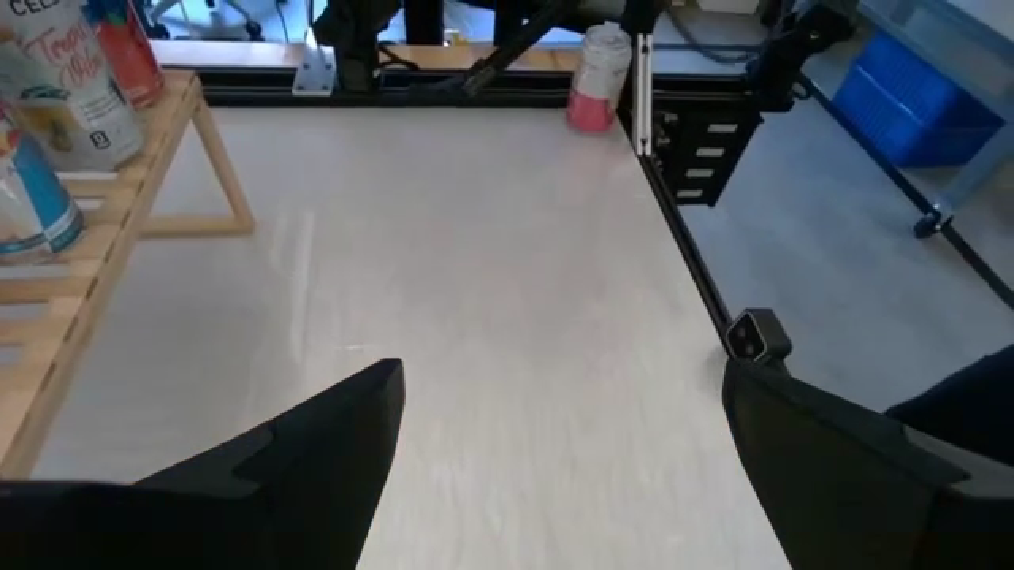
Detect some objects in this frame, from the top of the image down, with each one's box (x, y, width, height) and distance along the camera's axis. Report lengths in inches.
- white beverage can: [0, 0, 144, 171], 10.9 in
- red can: [84, 0, 81, 108], 12.6 in
- pink and white can: [567, 24, 65, 109], 25.1 in
- blue plastic crate: [857, 30, 146, 97], 83.3 in
- blue plastic crate: [833, 65, 165, 103], 89.1 in
- wooden rack: [0, 70, 255, 408], 9.2 in
- blue and white can: [0, 109, 84, 155], 10.3 in

